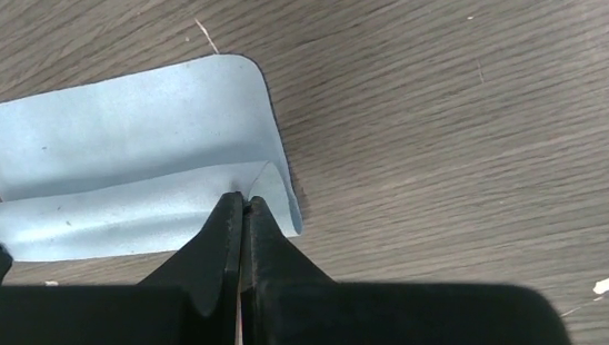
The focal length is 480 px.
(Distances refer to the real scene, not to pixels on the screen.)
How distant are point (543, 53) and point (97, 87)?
14.0 cm

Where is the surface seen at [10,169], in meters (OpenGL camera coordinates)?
(-0.125, 0.001, -0.191)

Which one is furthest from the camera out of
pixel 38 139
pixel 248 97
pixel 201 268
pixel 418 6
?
pixel 38 139

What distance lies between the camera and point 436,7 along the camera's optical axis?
0.131 meters

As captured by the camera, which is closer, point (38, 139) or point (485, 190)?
point (485, 190)

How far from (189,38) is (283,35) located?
0.031 m

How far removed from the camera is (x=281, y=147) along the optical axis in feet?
0.525

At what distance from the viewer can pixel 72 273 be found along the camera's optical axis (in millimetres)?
215

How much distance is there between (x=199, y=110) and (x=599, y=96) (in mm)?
116

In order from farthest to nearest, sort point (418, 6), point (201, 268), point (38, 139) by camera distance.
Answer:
point (38, 139) → point (418, 6) → point (201, 268)

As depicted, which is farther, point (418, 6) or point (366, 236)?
point (366, 236)

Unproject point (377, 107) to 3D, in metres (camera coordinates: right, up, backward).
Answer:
(0.022, 0.020, -0.148)

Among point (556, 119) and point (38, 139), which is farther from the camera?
point (38, 139)

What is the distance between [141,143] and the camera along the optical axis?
0.560ft

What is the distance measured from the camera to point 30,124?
0.582 ft

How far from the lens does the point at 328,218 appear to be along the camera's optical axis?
17.1cm

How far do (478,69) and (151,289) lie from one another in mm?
124

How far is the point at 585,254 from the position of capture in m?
0.158

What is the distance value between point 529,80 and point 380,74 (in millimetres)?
39

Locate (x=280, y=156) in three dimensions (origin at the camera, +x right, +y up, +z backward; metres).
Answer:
(-0.008, 0.006, -0.162)

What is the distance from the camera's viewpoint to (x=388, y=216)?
0.165 meters

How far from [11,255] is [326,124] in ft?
0.468

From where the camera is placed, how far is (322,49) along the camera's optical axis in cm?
14.2
